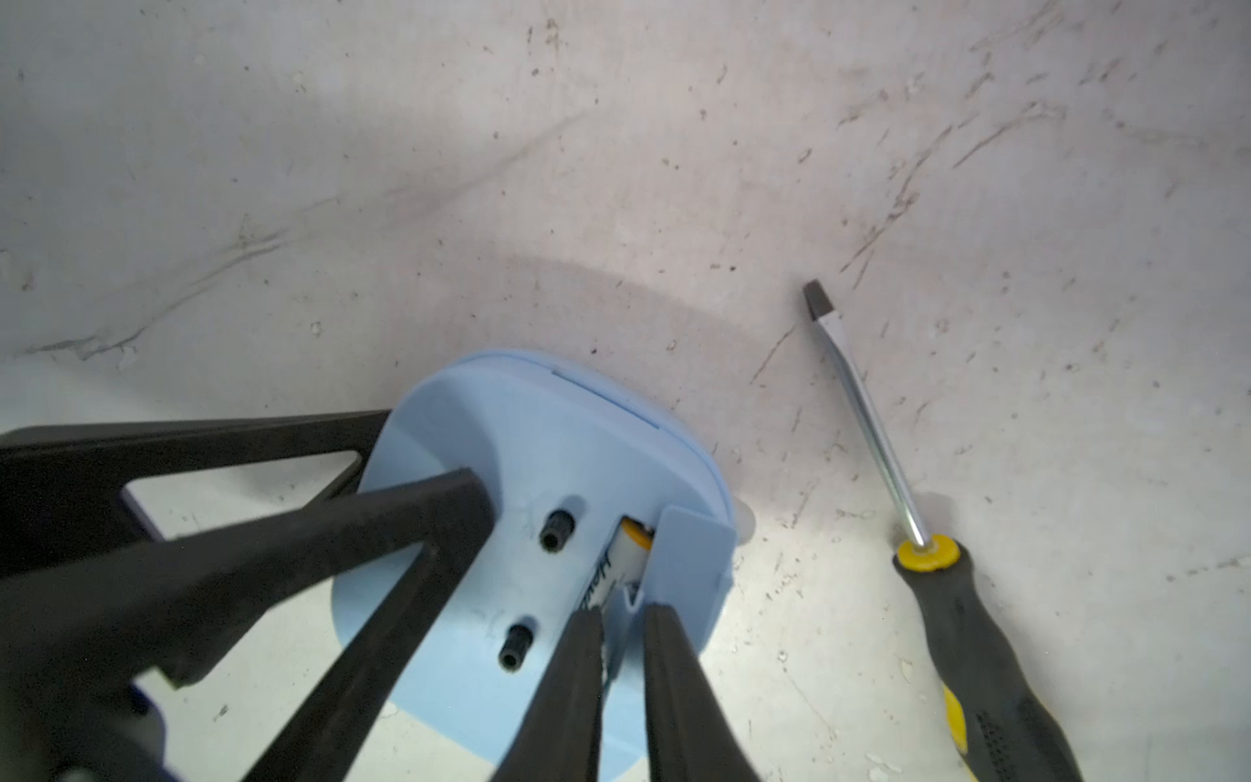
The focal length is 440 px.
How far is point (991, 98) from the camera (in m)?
0.110
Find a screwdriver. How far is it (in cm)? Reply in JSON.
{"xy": [1010, 739], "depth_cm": 11.1}
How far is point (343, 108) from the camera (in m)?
0.132
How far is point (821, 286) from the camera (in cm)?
12.2
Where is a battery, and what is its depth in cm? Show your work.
Location: (619, 568)
Edges: (605, 601), (640, 523)
Size in the image = sqrt((640 - 605)**2 + (601 - 523)**2) = 85 px
Real size ~ 1.9 cm
Distance from the camera = focal length * real size / size in the image = 440 * 1.9 / 85 = 9.8 cm
